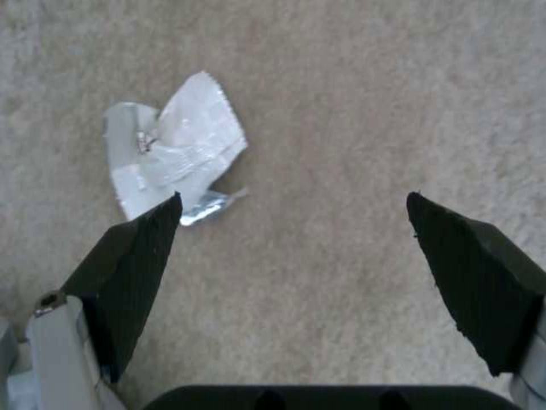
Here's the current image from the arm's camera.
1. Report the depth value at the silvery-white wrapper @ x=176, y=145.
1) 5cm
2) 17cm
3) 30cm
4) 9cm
2
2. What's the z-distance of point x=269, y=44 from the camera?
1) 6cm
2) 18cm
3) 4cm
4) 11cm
2
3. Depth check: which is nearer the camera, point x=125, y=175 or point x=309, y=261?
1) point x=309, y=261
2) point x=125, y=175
2
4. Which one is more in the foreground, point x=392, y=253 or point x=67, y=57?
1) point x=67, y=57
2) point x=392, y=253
1
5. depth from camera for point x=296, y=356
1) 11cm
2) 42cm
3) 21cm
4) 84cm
3
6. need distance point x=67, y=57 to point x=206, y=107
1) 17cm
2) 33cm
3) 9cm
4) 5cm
3
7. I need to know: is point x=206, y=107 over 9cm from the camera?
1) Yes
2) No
1
